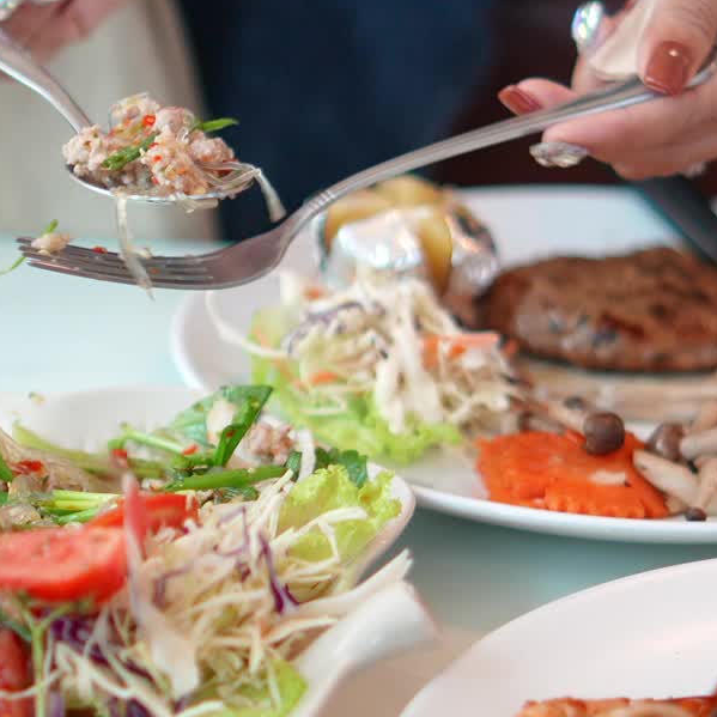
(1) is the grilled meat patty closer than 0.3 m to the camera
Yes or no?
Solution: No
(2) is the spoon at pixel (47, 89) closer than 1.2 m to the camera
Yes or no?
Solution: Yes
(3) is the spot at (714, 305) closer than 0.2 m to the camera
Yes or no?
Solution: No
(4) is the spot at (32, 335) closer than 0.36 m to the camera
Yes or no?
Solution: No
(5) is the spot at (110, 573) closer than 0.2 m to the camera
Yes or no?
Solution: No
